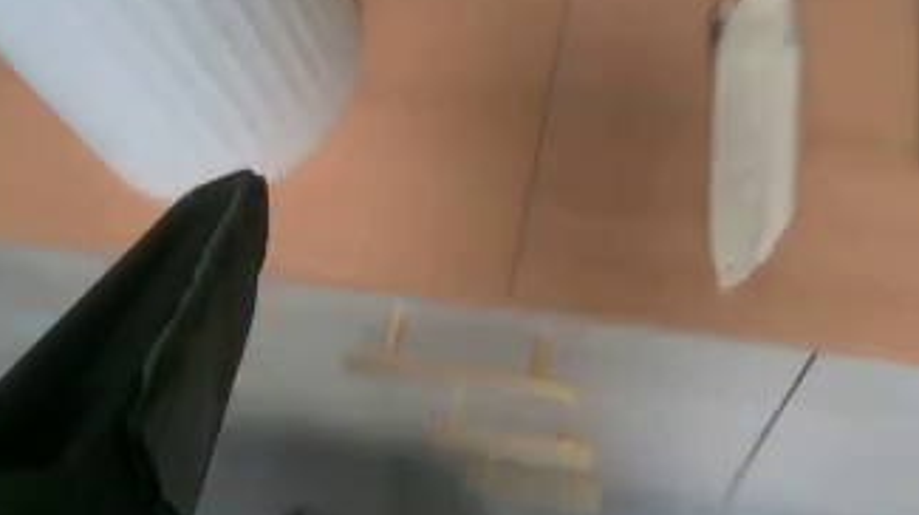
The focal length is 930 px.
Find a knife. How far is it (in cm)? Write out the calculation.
Pixel: (756, 21)
Edge pixels: (716, 60), (798, 61)
Apparent size = sqrt((798 - 716)^2 + (61 - 60)^2) = 82 px
Actual size ≈ 4.1 cm
Distance = focal length * actual size / apparent size = 930 * 4.1 / 82 = 46.5 cm
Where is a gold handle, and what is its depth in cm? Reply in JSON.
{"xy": [383, 360], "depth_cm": 56.5}
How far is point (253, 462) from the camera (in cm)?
123.1
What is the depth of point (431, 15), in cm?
50.8
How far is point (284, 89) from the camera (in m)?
0.423
